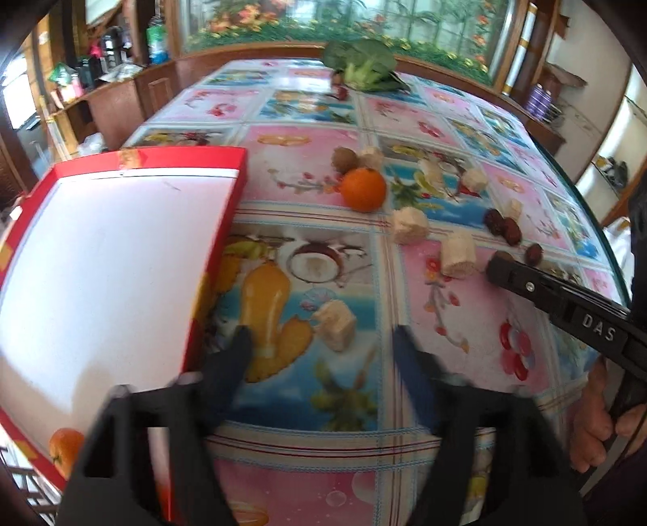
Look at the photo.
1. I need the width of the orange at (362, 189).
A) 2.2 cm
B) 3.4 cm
B
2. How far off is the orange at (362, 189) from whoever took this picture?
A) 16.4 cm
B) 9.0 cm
A
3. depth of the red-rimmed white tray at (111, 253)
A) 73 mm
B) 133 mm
B
